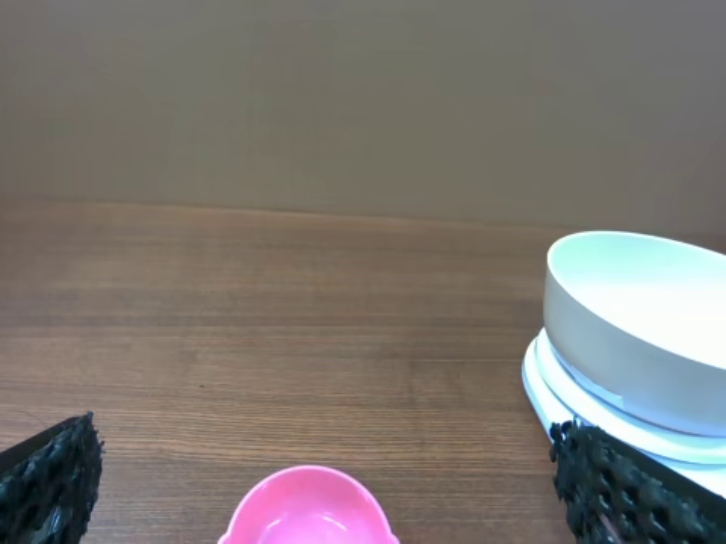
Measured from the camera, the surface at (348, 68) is 54.3 centimeters away.
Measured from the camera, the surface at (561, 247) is 35.6 centimeters away.
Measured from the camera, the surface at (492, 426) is 33.5 centimeters away.
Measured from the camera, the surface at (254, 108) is 55.6 centimeters away.
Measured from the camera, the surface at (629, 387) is 28.0 centimeters away.
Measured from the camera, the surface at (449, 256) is 54.7 centimeters away.
